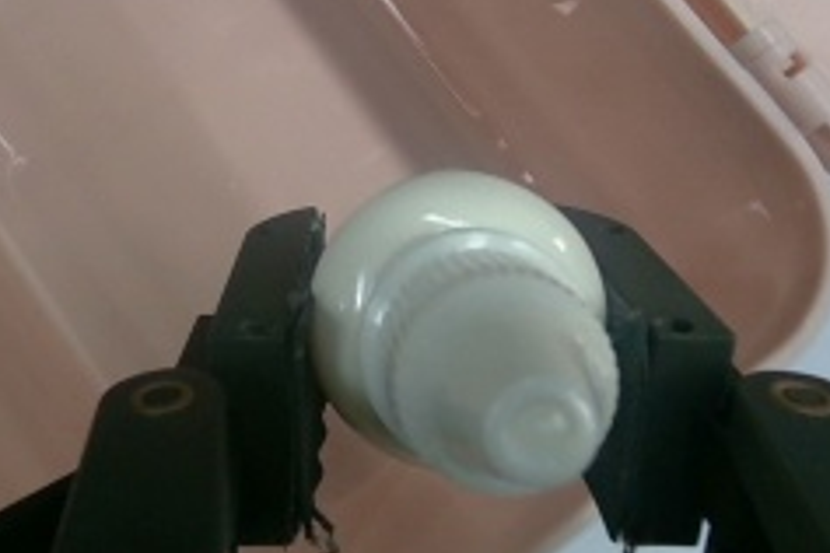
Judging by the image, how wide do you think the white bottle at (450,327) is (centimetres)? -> 3 centimetres.
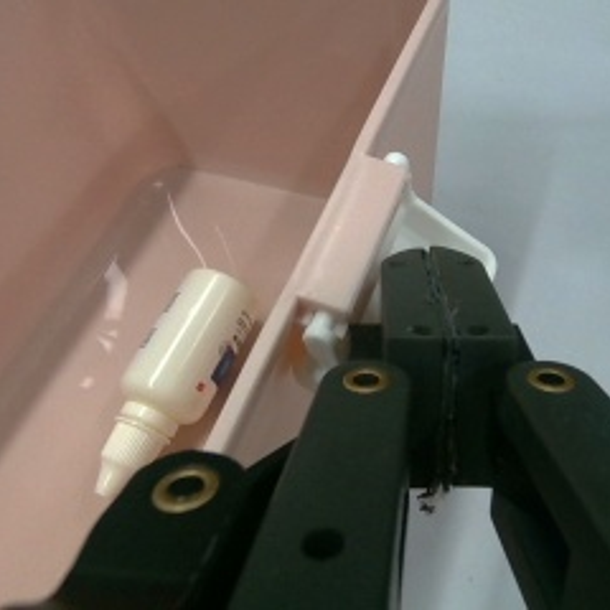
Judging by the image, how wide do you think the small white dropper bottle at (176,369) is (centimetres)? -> 3 centimetres.
